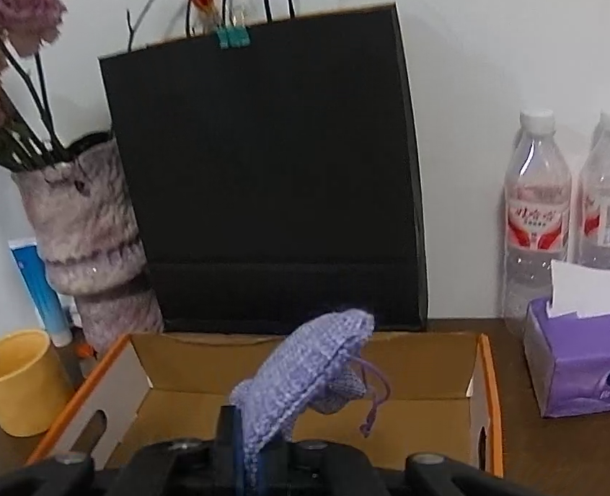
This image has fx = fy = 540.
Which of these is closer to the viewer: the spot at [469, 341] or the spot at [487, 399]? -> the spot at [487, 399]
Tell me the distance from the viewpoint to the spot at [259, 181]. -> around 16.9 inches
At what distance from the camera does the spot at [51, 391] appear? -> around 18.8 inches
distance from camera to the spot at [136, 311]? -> around 22.6 inches
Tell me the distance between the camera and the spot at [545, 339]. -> around 15.9 inches
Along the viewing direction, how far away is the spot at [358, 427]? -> around 17.2 inches
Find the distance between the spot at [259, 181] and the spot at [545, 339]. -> around 10.5 inches
